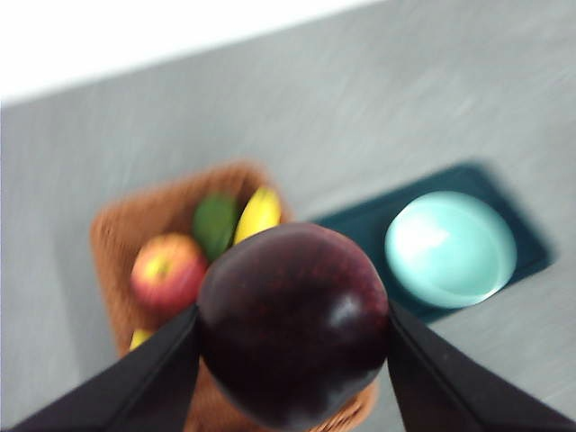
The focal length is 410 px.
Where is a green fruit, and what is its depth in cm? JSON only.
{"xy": [217, 226], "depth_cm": 42.4}
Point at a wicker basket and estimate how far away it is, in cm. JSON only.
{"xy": [118, 242], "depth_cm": 43.0}
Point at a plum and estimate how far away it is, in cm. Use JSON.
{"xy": [292, 337], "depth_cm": 9.2}
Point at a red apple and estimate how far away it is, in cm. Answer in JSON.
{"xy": [167, 270], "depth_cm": 38.7}
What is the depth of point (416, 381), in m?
0.09
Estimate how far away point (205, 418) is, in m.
0.39
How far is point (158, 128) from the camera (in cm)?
56.7
